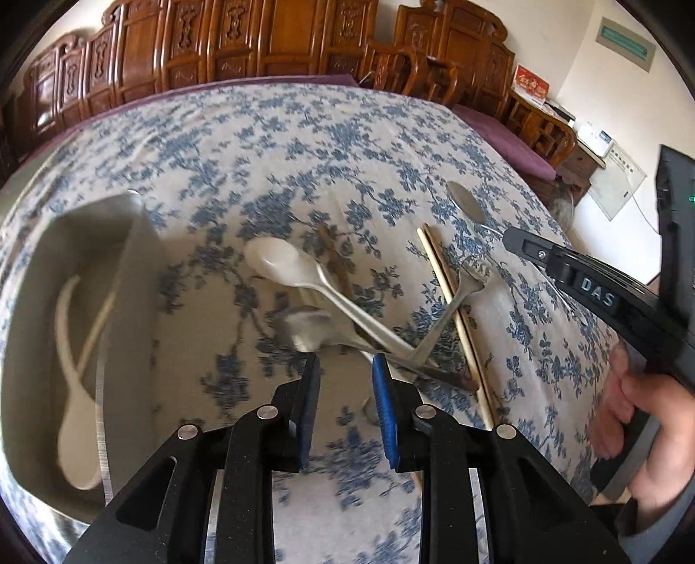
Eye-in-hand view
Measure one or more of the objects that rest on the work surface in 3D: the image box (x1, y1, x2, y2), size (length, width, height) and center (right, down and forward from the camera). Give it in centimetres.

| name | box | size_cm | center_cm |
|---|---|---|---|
| metal spoon | [408, 266, 485, 364] | [9.0, 2.3, 1.7] | [6.9, 2.2, 18.1] |

